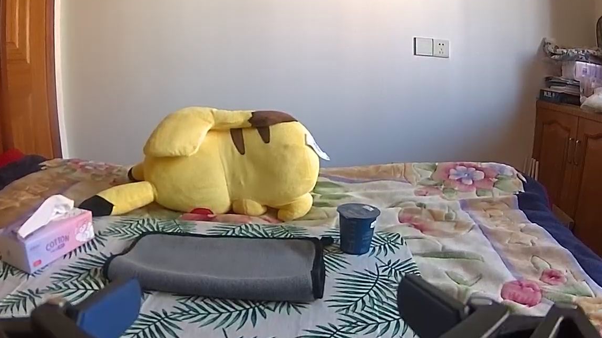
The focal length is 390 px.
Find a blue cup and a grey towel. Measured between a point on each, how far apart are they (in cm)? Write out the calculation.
Blue cup: pixel (358, 218), depth ≈ 57.7 cm
Grey towel: pixel (232, 268), depth ≈ 52.4 cm
Difference in the image plane ≈ 19.5 cm
Depth difference = 57.7 − 52.4 = 5.3 cm
Distance = √(difference in the image plane² + depth difference²) = √(19.5² + 5.3²) = 20.2 cm
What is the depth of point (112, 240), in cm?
62.7
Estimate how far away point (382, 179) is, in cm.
102.0
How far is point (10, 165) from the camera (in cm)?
92.2
